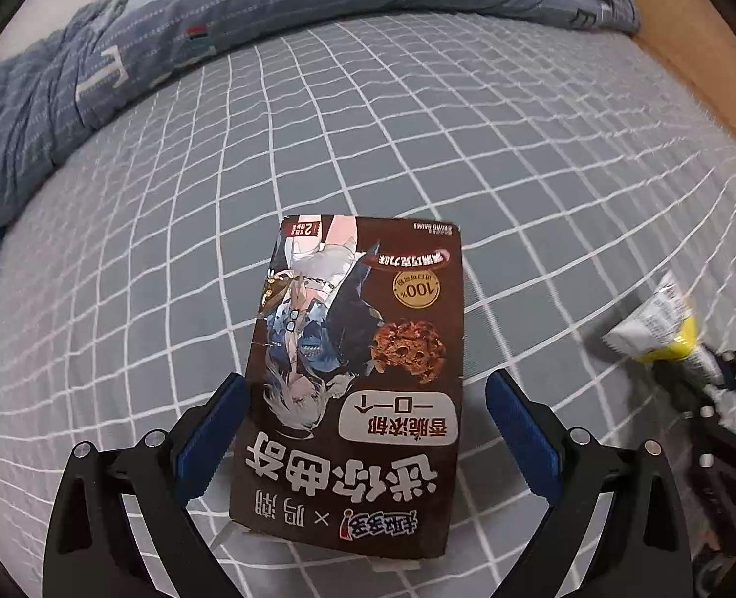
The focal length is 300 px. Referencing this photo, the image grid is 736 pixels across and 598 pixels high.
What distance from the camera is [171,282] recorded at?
19.0 centimetres

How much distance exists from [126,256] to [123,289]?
0.04 metres

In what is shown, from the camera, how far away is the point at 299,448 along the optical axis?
0.10 metres

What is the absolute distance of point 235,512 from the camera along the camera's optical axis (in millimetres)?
93

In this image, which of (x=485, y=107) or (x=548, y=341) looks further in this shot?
(x=485, y=107)

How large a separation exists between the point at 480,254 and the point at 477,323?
1.84 inches

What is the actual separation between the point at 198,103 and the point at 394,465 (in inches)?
18.46

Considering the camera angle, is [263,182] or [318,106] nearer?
[263,182]

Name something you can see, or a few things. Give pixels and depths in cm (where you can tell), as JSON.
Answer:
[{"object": "grey checked bedsheet", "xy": [418, 121], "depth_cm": 24.4}, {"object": "white-and-yellow snack wrapper", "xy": [662, 327]}, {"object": "brown cookie box", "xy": [354, 385], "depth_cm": 11.3}]

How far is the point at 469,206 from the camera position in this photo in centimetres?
19.8

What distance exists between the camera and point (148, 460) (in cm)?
5.6

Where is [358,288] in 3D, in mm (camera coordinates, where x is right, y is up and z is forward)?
(-4, 4, 129)

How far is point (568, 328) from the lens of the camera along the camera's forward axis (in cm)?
15.7

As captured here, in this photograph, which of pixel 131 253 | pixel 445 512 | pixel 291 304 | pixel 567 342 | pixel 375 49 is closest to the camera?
pixel 445 512

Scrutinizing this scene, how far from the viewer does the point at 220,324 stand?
17.3 centimetres

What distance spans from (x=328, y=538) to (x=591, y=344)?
0.593 feet

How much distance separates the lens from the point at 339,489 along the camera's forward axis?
0.317ft

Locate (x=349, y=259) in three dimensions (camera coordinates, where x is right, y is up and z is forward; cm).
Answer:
(-0.8, 1.8, 13.5)
